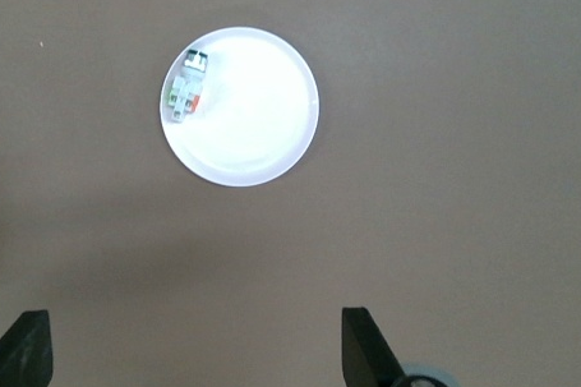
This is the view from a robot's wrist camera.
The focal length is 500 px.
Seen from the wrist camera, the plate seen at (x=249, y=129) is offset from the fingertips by 1.6 inches to the right.
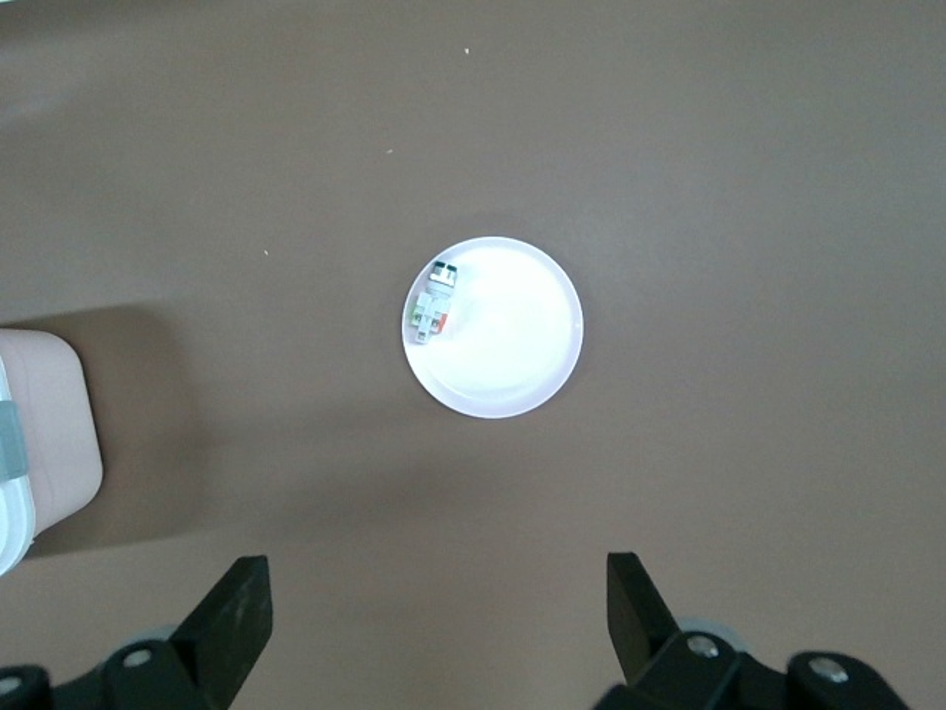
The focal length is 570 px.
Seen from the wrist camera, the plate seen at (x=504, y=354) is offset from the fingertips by 1.8 inches to the right.
